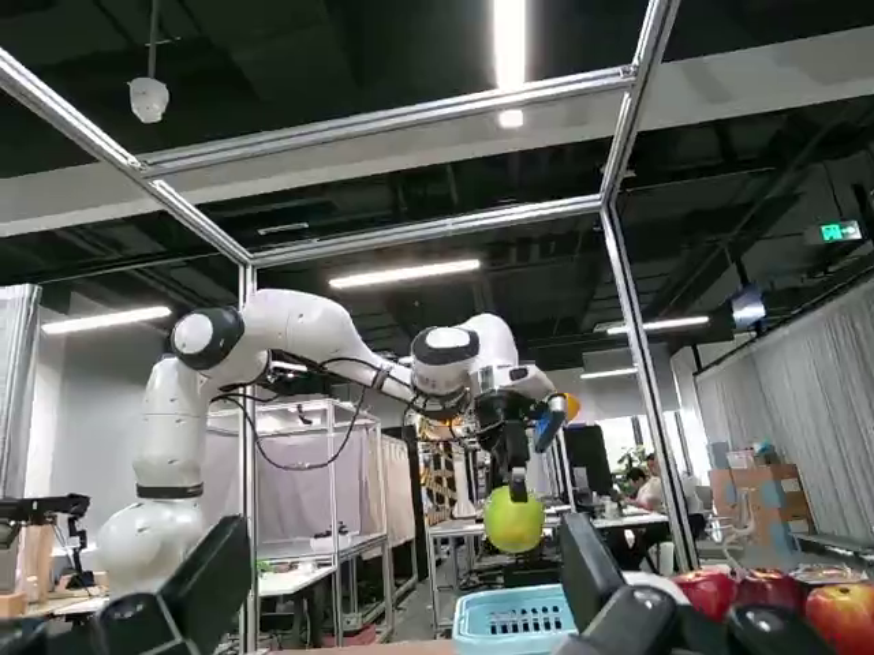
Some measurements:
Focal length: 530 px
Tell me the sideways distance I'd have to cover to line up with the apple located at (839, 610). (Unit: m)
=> Looks like 0.319 metres to the right.
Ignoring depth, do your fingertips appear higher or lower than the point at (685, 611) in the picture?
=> The fingertips are higher in the picture.
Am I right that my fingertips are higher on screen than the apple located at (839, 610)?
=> Yes.
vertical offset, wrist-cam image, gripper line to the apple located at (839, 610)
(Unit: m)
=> Move 0.192 metres down.
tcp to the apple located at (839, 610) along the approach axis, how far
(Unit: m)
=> 0.235 metres more.
